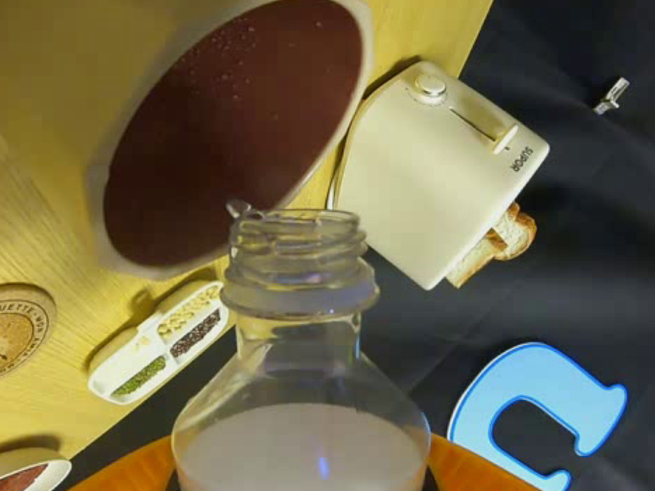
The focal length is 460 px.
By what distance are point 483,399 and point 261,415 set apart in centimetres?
66.7

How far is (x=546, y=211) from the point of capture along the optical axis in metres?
0.832

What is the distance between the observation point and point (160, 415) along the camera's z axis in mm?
590

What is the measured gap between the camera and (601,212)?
85.0 centimetres

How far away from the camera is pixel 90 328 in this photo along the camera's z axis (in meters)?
0.307

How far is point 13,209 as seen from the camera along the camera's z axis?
184mm

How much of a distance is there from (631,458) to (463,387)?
1.329 ft

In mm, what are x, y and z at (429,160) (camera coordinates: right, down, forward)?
(85, -81, 370)

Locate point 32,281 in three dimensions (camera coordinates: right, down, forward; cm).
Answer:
(-16.8, 2.4, 22.4)

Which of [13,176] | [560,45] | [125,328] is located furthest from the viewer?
[560,45]

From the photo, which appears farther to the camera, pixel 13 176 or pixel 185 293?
pixel 185 293

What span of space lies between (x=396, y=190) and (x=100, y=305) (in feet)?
0.903

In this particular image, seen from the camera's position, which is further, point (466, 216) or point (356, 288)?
point (466, 216)

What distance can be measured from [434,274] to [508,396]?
1.162 ft

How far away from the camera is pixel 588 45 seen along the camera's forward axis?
85.3cm

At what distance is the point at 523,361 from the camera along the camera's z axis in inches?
27.31

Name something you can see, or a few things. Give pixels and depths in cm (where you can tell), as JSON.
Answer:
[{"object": "cream cup", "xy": [167, 89]}, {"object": "cream toaster", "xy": [438, 174], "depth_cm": 37.0}, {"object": "clear bottle", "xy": [300, 446]}]

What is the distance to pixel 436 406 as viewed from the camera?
650 mm
